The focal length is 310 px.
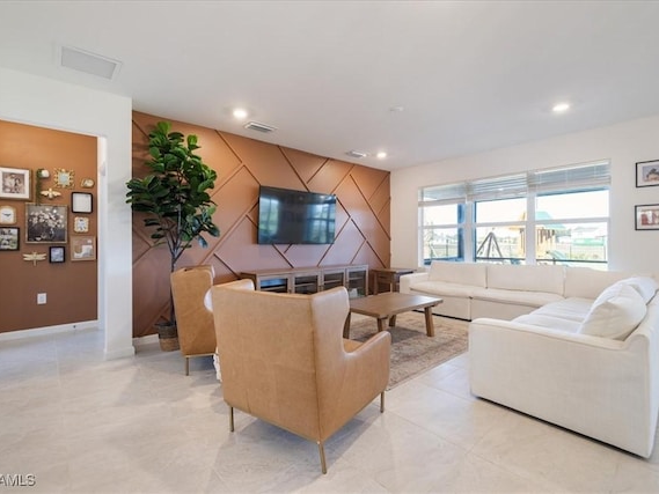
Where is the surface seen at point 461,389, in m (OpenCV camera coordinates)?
(1.04, 1.12, 2.48)

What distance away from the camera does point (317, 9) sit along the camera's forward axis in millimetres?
1997

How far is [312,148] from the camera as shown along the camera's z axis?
16.4ft

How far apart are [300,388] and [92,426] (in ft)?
4.92

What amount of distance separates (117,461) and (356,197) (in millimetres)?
5104

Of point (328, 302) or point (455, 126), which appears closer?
point (328, 302)

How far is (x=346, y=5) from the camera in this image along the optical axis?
6.43 feet

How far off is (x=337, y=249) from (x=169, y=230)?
9.81 ft

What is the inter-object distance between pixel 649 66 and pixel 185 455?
4.50 m

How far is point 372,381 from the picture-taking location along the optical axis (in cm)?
193

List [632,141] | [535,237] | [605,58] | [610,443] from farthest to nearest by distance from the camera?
[535,237] > [632,141] > [605,58] > [610,443]

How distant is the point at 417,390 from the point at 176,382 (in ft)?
6.46

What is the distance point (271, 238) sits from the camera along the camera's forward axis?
15.3 feet

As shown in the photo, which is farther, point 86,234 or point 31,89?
point 86,234

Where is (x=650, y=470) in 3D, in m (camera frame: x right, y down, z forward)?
(1.62, 1.13, 1.61)

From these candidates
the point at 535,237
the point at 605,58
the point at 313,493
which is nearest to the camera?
the point at 313,493

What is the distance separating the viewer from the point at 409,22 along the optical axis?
212 cm

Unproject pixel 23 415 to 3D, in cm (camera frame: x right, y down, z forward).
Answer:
(-205, 113, 208)

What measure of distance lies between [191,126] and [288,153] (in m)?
1.51

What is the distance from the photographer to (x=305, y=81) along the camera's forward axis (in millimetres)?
2902

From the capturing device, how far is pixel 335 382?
1.60m

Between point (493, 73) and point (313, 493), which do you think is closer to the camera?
point (313, 493)

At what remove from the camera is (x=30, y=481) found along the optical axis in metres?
1.52
